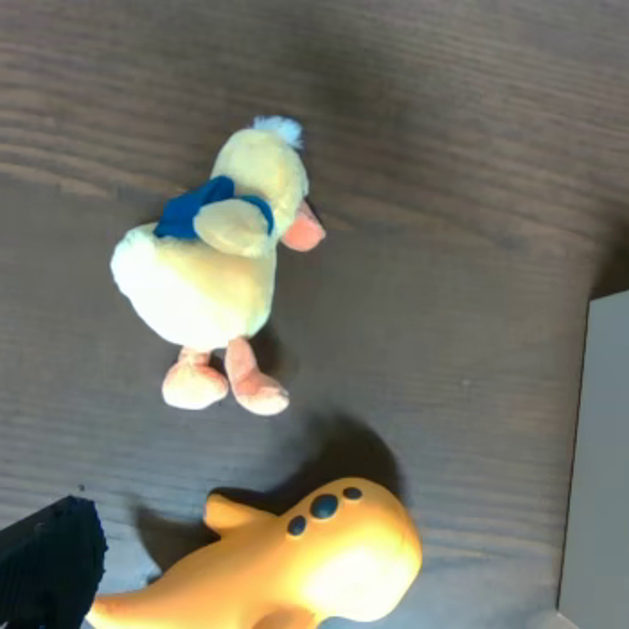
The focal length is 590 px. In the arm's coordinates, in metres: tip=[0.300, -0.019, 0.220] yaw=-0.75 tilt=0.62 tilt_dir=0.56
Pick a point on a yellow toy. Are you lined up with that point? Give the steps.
Yellow toy: at (311, 565)
Spot straight below the gripper: (287, 445)
Gap right in the image ~ 0.008 m
Gap up in the image ~ -0.048 m
Image right, in the arm's axes = (cos(yaw), sin(yaw)) = (cos(-0.75), sin(-0.75)) = (0.732, -0.682)
Image up, in the arm's axes = (-sin(yaw), cos(yaw)) = (0.682, 0.732)
Move = gap right * image right + gap up * image up = 0.008 * (0.732, -0.682) + (-0.048) * (0.682, 0.732) = (-0.027, -0.041) m
New position = tip + move = (0.300, -0.019) + (-0.027, -0.041) = (0.273, -0.060) m
Length of the move = sqrt((-0.027)**2 + (-0.041)**2) = 0.049 m
Lined up (within 0.02 m)? 0.049 >= 0.02, so no
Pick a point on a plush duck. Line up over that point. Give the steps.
Plush duck: at (194, 259)
Spot straight below the gripper: (287, 445)
Gap right in the image ~ -0.047 m
Gap up in the image ~ 0.086 m
Image right, in the arm's axes = (cos(yaw), sin(yaw)) = (cos(-0.75), sin(-0.75)) = (0.732, -0.682)
Image up, in the arm's axes = (-sin(yaw), cos(yaw)) = (0.682, 0.732)
Move = gap right * image right + gap up * image up = -0.047 * (0.732, -0.682) + 0.086 * (0.682, 0.732) = (0.024, 0.095) m
New position = tip + move = (0.300, -0.019) + (0.024, 0.095) = (0.324, 0.076) m
Length of the move = sqrt(0.024**2 + 0.095**2) = 0.098 m
Already lined up (within 0.02 m)? 0.098 >= 0.02, so no
